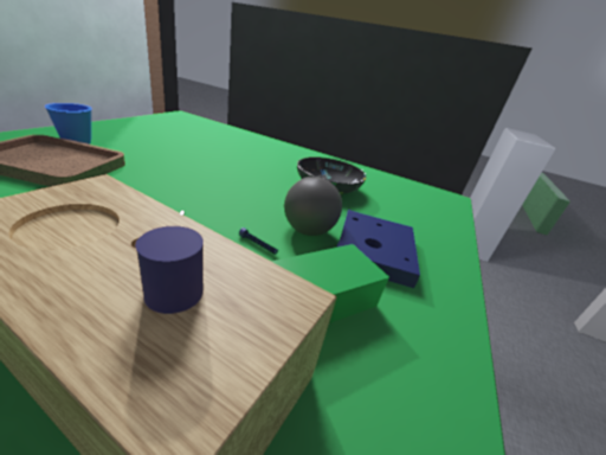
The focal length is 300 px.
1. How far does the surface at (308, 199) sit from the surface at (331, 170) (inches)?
8
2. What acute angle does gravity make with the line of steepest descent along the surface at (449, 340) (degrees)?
90
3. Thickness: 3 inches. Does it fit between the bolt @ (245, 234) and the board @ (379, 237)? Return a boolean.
False
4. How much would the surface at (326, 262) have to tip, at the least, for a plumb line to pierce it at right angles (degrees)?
0
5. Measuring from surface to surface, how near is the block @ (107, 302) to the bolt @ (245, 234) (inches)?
3
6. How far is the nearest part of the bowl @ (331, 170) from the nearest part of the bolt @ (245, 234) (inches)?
5
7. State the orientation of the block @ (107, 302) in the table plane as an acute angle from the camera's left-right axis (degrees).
31
